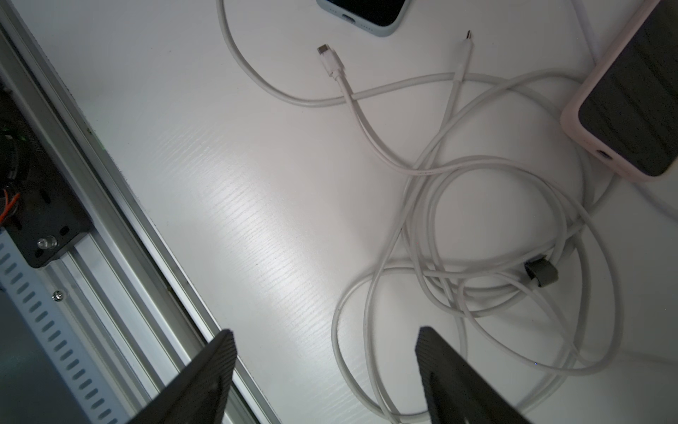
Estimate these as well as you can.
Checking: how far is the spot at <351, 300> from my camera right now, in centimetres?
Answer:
20.9 cm
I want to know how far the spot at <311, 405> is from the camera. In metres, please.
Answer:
0.217 m
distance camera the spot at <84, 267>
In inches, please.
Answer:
9.1 in
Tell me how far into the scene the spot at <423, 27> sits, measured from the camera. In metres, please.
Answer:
0.192 m
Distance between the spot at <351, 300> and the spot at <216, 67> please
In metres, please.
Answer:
0.225 m
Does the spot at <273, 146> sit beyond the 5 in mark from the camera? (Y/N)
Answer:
Y
